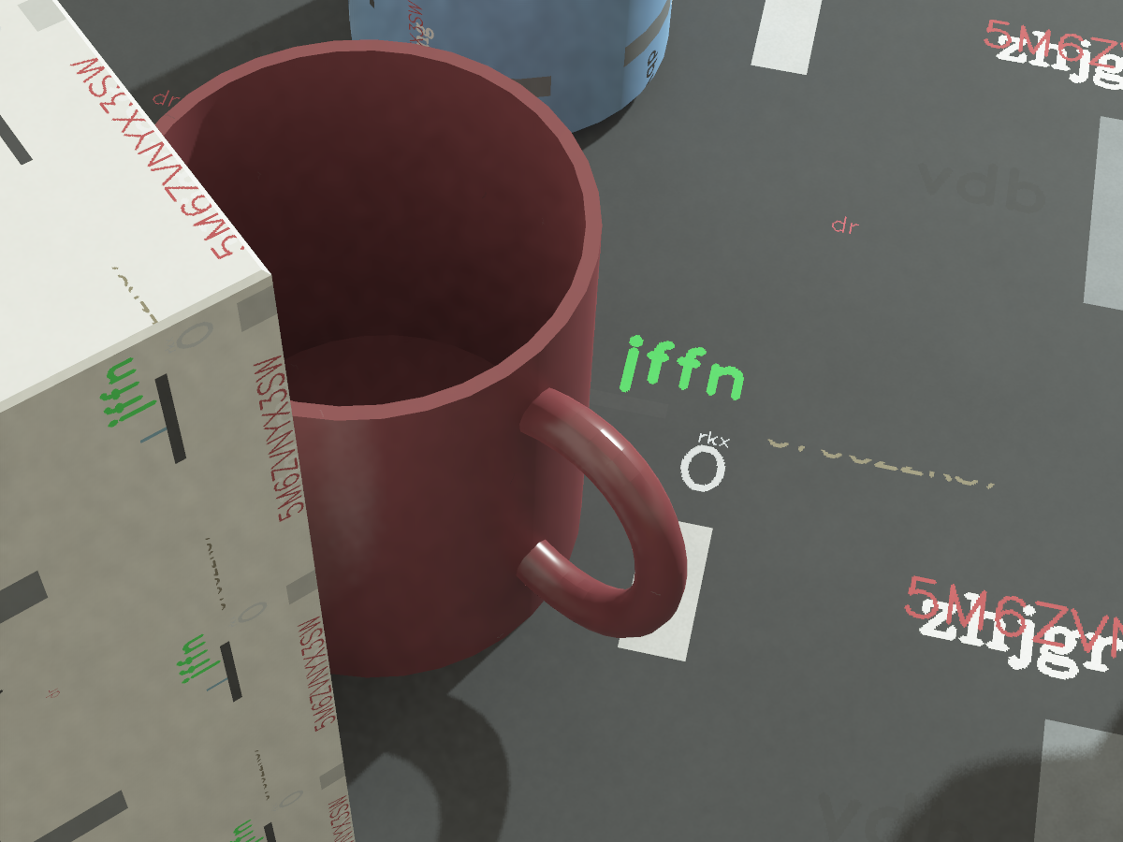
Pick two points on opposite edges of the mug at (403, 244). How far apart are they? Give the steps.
Real size ≈ 13.0 cm
Edge pixels: (338, 40), (524, 620)
Apparent size = √((524 - 338)² + (620 - 40)²) = 609 px
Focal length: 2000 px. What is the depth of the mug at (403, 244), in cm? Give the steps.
Depth = focal length · real size / apparent size = 2000 · 13.0 / 609 = 42.7 cm
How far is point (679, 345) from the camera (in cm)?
48.0
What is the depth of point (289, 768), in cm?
35.0
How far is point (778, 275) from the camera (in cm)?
49.2
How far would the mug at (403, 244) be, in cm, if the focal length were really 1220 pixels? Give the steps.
Depth = focal length · real size / apparent size = 1220 · 13.0 / 609 = 26.0 cm
